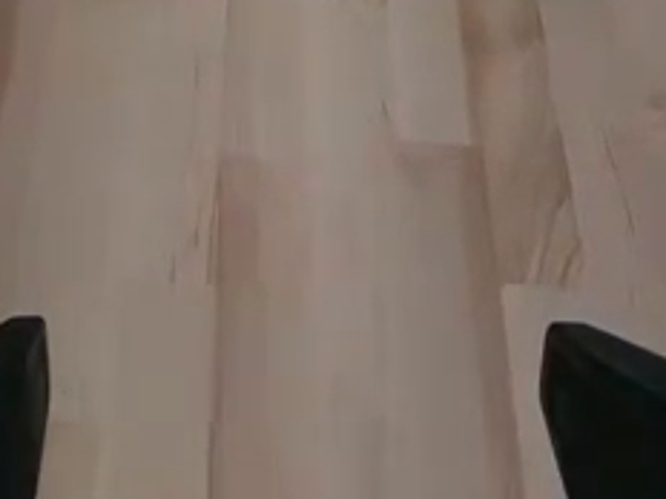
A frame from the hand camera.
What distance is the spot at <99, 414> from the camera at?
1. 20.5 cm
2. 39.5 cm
2
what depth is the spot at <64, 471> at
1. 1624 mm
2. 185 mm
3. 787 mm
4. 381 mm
4
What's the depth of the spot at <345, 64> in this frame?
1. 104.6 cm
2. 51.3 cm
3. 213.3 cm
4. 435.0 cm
2
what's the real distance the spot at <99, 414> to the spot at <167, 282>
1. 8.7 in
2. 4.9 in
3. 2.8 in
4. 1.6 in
3
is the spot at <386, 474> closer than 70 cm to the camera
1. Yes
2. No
1
